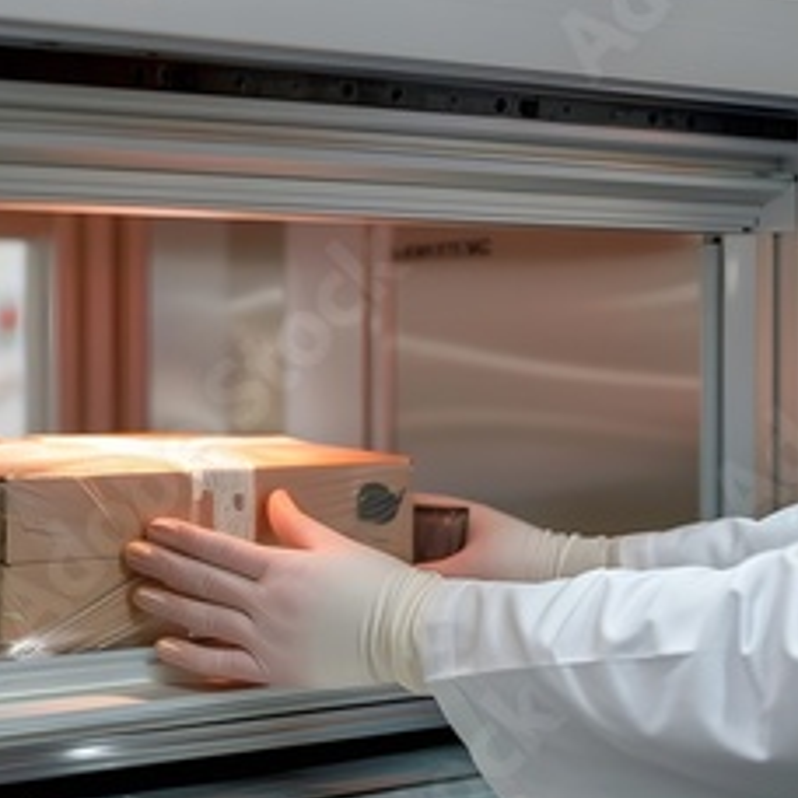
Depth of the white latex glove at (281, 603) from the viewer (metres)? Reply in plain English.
In camera coordinates, the white latex glove at (281, 603) has a depth of 1.791 m.
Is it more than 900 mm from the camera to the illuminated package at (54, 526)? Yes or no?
yes
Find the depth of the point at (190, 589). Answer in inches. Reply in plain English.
The distance between the lens and the point at (190, 589) is 72.1 in.
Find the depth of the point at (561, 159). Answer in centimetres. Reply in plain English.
The distance from the camera to the point at (561, 159) is 187.0 cm.
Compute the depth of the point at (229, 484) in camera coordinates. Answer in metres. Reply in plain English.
The camera sees the point at (229, 484) at a depth of 1.890 m.
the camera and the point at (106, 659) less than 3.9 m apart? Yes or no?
yes
